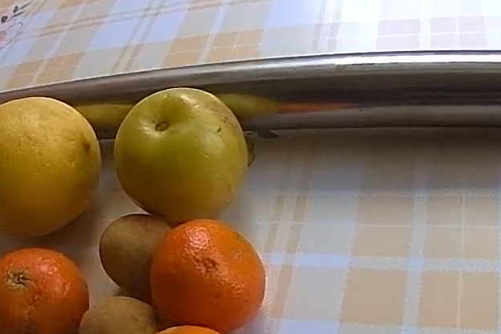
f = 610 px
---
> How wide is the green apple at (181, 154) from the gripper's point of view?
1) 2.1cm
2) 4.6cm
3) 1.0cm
2
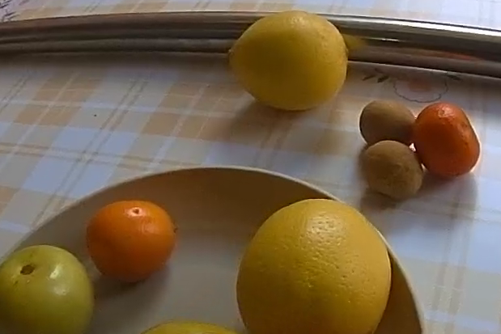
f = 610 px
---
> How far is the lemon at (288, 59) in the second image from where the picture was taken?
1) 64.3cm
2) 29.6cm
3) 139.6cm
2
